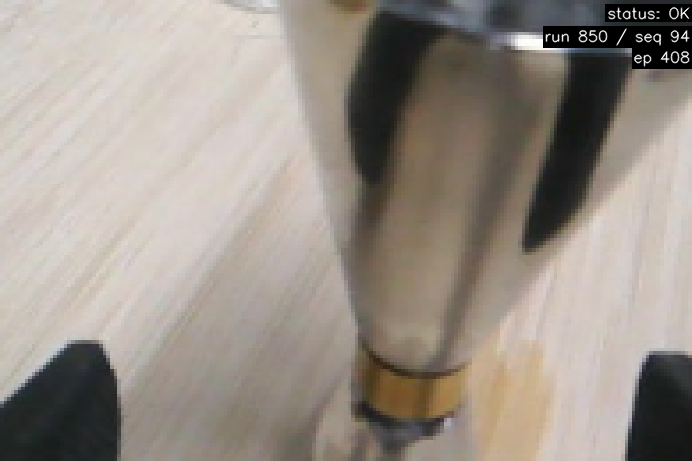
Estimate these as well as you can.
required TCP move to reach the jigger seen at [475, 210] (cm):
right 0.9; up 3.2; back 1.2
